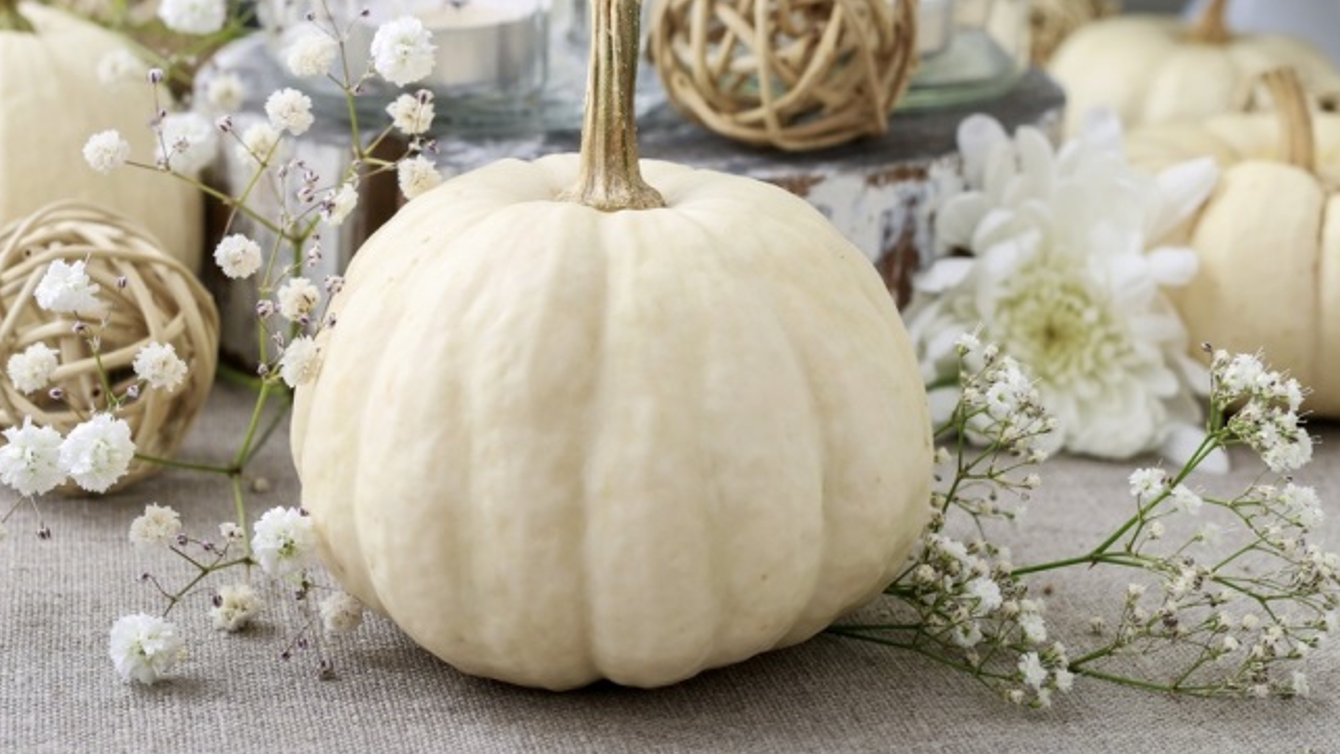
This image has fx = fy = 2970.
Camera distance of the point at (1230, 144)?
Roughly 774 millimetres from the viewpoint.
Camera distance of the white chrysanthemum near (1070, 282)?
Roughly 713 millimetres from the viewpoint.
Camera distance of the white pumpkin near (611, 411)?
Roughly 550 millimetres from the viewpoint.
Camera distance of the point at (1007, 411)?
Roughly 594 millimetres from the viewpoint.
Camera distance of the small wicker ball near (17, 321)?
Roughly 639 millimetres from the viewpoint.
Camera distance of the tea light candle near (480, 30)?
Roughly 717 millimetres from the viewpoint.
